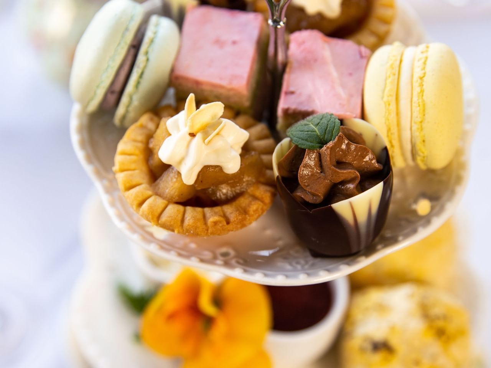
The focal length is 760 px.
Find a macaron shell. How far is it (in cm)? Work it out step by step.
Location: (436, 106)
Opposite edges: (435, 168), (437, 43)
Span in the image = √((437 - 435)² + (168 - 43)²) = 125 px
True span ≈ 4.6 cm
Depth = focal length · true span / span in the image = 760 · 4.6 / 125 = 28.0 cm
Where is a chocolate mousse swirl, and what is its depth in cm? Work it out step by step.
Location: (331, 169)
Opposite edges: (282, 176), (376, 159)
Span in the image = √((376 - 282)² + (176 - 159)²) = 96 px
True span ≈ 3.4 cm
Depth = focal length · true span / span in the image = 760 · 3.4 / 96 = 26.9 cm
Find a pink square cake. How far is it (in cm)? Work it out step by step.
Location: (221, 55)
Opposite edges: (213, 99), (229, 9)
Span in the image = √((229 - 213)² + (99 - 9)²) = 91 px
True span ≈ 3.6 cm
Depth = focal length · true span / span in the image = 760 · 3.6 / 91 = 30.1 cm
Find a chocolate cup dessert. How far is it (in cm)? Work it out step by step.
Location: (345, 213)
Opposite edges: (309, 250), (385, 143)
Span in the image = √((385 - 309)² + (250 - 143)²) = 131 px
True span ≈ 4.7 cm
Depth = focal length · true span / span in the image = 760 · 4.7 / 131 = 27.3 cm
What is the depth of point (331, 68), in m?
0.294
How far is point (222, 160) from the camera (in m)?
0.270
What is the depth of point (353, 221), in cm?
26.4
